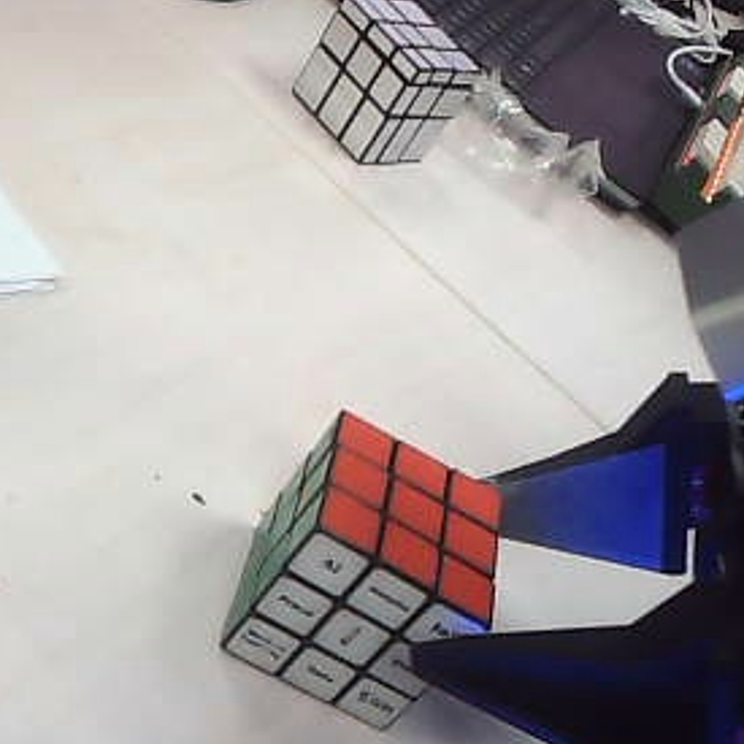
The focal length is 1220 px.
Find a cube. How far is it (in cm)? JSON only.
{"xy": [374, 547], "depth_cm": 32.6}
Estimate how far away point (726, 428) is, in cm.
35.7
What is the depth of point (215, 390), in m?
0.433
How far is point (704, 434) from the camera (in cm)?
35.8
